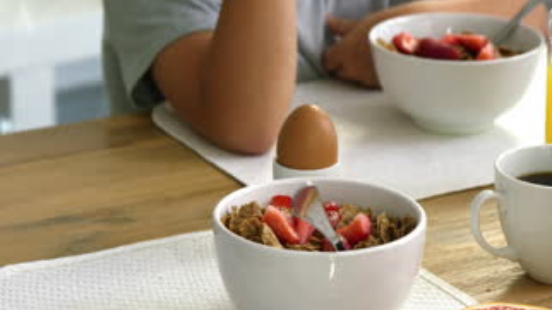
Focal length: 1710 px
> Camera distance of the white bowl with strawberry at (319,278)? I need it in inches.
42.9 inches.
> Depth check: which is nearer the camera, the white placemat at (426,151) or the metal spoon at (316,214)?
The metal spoon.
